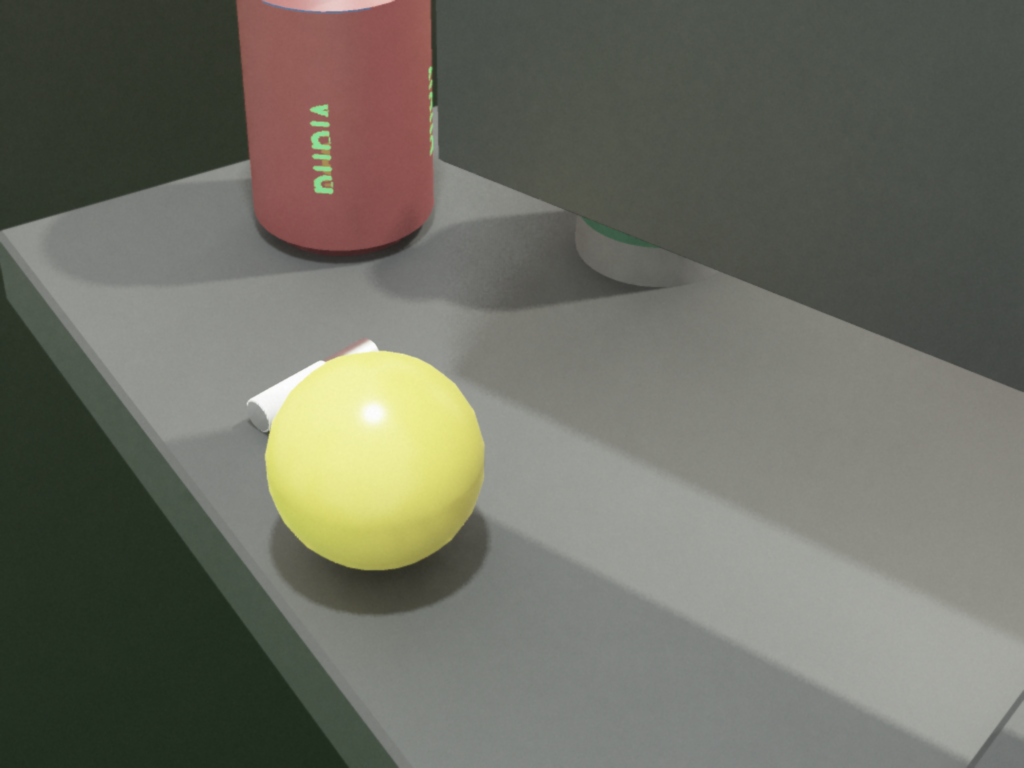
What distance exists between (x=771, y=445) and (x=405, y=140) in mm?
155

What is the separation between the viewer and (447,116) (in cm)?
49.1

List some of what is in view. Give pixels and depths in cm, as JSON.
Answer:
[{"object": "ball", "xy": [375, 460], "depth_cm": 45.3}]

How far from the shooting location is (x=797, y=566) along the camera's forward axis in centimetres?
49.2

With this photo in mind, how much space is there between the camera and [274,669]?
1.211m

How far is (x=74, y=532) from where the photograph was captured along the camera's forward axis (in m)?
1.059

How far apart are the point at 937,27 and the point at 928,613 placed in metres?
0.163

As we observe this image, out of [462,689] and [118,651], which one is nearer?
[462,689]

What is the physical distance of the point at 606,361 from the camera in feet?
1.856

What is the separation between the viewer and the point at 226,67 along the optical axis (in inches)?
37.53

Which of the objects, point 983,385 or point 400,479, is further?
point 983,385

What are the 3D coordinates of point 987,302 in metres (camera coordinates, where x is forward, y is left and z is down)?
(0.414, -0.106, -0.018)

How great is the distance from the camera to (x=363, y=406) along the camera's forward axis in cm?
45.7

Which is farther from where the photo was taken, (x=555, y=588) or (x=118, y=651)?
(x=118, y=651)

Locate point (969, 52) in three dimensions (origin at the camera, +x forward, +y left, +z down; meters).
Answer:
(0.387, -0.096, -0.069)

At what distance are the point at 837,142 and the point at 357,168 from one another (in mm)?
208

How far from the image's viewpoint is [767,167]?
434mm

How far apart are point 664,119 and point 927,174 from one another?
0.227 feet
